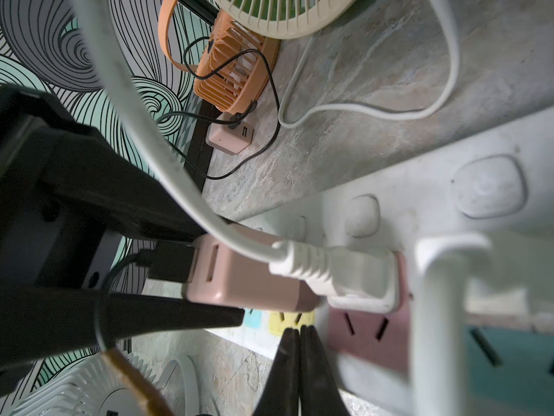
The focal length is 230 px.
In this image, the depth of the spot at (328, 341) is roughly 9.8 centimeters.
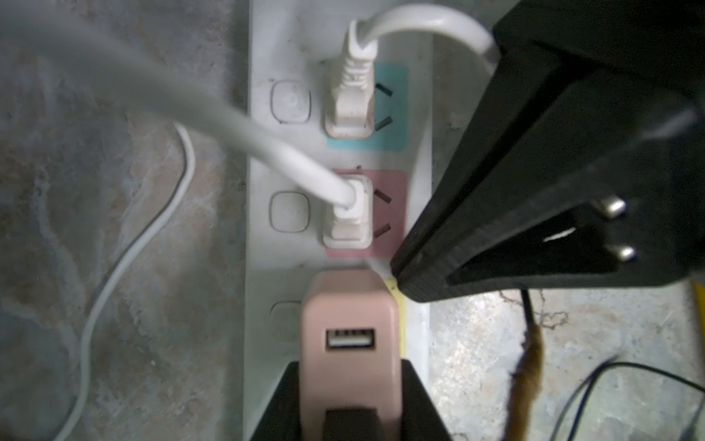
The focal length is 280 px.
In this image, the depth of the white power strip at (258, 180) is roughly 11.0 centimeters.
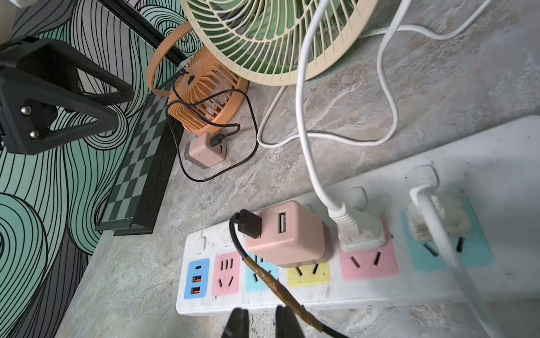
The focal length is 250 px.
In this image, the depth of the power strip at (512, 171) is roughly 14.0 centimeters.
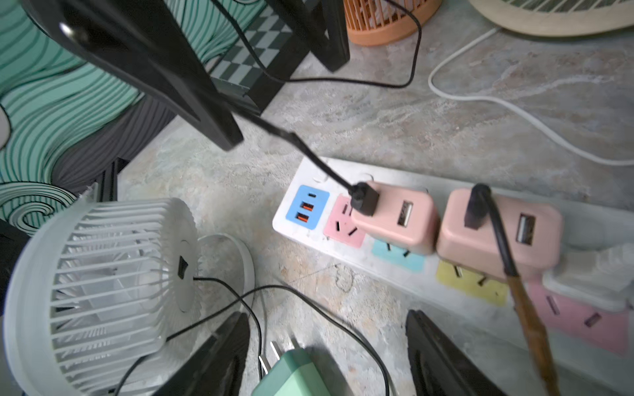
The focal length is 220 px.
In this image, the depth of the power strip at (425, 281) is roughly 14.2 centimeters.
